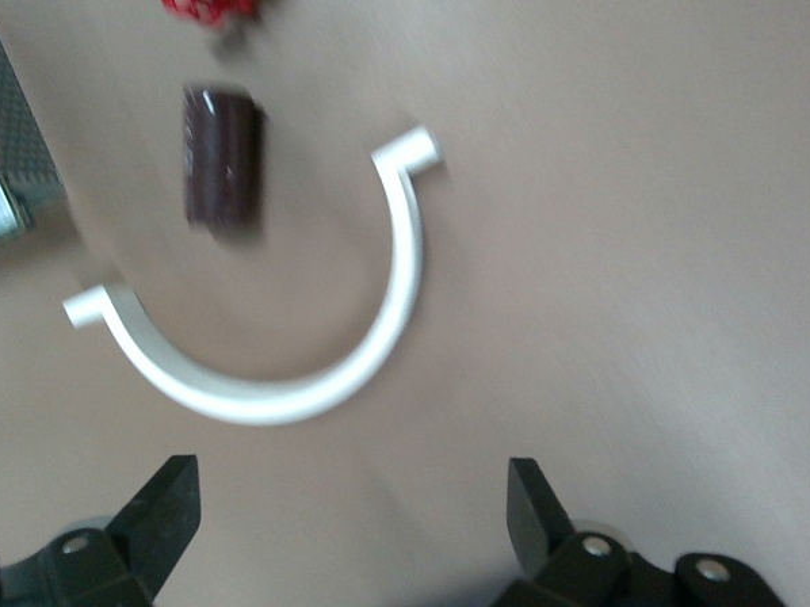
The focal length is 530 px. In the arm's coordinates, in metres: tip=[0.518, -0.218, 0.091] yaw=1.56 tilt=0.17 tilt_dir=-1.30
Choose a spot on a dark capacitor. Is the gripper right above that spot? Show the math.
Dark capacitor: pixel (221, 157)
Where the gripper would land: (398, 386)
Error right in the picture ≈ -0.074 m
Error up in the picture ≈ 0.111 m
Picture right, in the arm's axes = (cos(yaw), sin(yaw)) = (cos(1.56), sin(1.56)) = (0.011, 1.000)
Picture up, in the arm's axes = (-sin(yaw), cos(yaw)) = (-1.000, 0.011)
Move = error right * picture right + error up * picture up = -0.074 * (0.011, 1.000) + 0.111 * (-1.000, 0.011) = (-0.112, -0.073) m
Target = tip + move = (0.518, -0.218) + (-0.112, -0.073) = (0.406, -0.291) m
Distance to move = sqrt((-0.112)^2 + (-0.073)^2) = 0.134 m
Lined up (within 0.02 m)? 0.134 >= 0.02, so no
